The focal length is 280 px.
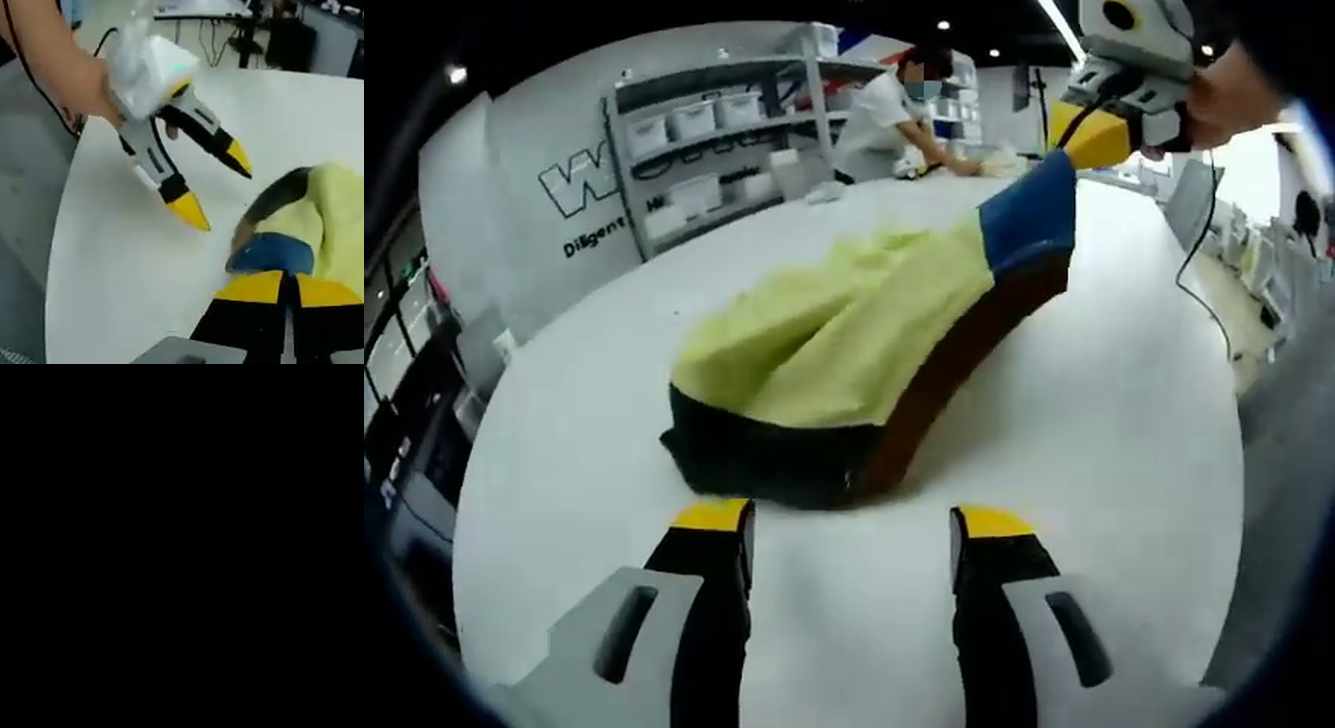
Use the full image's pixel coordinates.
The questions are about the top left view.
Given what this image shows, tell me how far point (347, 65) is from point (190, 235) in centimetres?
219.9

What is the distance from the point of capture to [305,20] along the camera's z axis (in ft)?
7.43

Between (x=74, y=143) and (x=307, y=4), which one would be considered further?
(x=307, y=4)

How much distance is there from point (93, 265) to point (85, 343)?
8.5cm

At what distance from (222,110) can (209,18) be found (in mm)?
322

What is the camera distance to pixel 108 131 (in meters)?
0.45

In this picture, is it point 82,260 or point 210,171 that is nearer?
point 82,260

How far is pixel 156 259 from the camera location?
289mm

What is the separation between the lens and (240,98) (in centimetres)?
53.8

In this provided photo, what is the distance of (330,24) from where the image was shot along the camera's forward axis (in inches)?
74.96

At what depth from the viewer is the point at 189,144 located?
427 millimetres

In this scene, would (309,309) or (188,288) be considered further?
(188,288)

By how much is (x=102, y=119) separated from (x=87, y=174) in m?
0.14

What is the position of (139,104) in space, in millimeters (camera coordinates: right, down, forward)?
(-39, -63, 233)

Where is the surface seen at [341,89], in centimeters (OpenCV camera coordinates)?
(40.2, -24.2, 60.7)

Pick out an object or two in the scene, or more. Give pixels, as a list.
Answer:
- blue fabric [274, 255]

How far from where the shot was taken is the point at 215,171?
1.253ft

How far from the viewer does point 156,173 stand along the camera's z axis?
0.905ft
